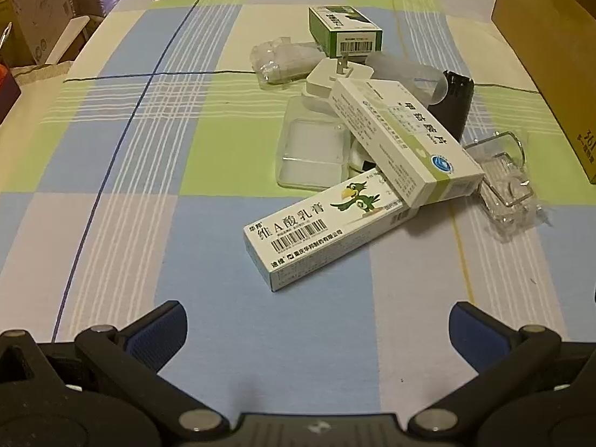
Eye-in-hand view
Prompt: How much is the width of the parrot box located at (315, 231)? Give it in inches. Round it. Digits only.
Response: 2

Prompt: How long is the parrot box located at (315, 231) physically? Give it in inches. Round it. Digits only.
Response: 4

